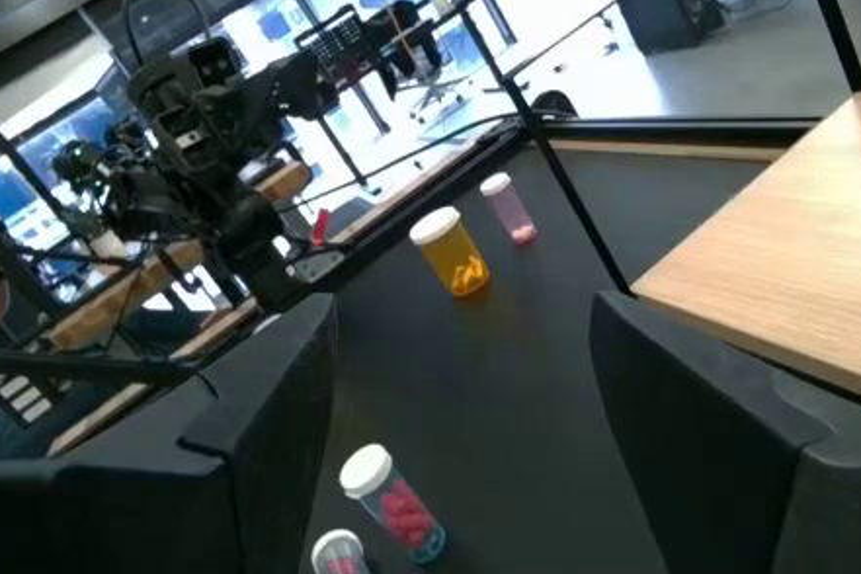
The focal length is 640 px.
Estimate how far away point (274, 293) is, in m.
0.724
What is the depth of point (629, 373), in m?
0.092
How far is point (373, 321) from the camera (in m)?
0.592
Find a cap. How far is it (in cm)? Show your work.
Pixel: (368, 467)
Edges: (345, 491), (386, 451)
Apparent size = √((386 - 345)² + (491 - 451)²) = 57 px
True size ≈ 2.6 cm
Distance = focal length × true size / apparent size = 640 × 2.6 / 57 = 29.2 cm
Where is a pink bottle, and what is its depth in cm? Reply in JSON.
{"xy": [496, 190], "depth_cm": 57.2}
